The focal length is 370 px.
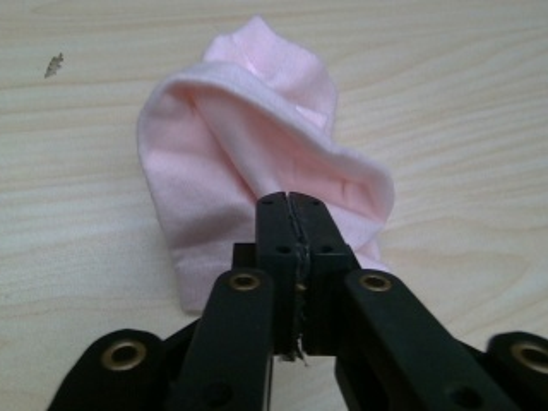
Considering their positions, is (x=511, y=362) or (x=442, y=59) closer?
(x=511, y=362)

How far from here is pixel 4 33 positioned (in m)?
0.174

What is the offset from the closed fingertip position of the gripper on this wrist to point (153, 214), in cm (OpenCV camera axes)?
(-5.3, -0.4, 3.5)

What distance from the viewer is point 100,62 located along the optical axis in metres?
0.176

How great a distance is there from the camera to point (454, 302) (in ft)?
0.512

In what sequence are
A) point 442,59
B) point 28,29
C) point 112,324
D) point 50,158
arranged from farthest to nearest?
point 442,59 > point 28,29 > point 50,158 > point 112,324

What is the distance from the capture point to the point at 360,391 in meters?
0.070

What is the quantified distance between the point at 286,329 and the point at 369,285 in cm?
2.1

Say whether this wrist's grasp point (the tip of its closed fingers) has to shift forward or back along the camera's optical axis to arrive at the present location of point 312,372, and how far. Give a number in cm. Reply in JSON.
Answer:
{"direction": "forward", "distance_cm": 2.1}

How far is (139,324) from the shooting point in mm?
131

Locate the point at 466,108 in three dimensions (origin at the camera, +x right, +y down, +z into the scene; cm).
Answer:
(10.4, -5.2, 20.5)

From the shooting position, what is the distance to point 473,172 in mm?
187

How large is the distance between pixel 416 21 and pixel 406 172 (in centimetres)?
11.1

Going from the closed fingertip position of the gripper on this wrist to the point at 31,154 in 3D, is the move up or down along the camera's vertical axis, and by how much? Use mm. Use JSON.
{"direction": "up", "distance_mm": 29}

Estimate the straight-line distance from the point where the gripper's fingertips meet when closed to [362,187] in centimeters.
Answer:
5.5

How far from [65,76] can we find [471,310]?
0.208 meters

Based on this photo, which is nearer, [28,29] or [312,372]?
[312,372]

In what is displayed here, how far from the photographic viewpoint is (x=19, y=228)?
137 mm

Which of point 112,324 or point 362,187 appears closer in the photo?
point 112,324

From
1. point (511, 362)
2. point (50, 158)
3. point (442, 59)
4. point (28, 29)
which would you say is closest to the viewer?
point (511, 362)

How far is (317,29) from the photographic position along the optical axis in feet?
0.694

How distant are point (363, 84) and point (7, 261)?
18.2cm

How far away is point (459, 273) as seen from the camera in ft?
0.532

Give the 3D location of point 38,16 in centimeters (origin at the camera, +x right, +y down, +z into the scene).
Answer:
(-12.0, -9.7, 18.2)

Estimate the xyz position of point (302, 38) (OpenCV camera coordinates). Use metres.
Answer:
(0.015, -0.093, 0.207)

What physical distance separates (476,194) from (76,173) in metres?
0.182

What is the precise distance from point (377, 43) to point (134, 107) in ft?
0.460
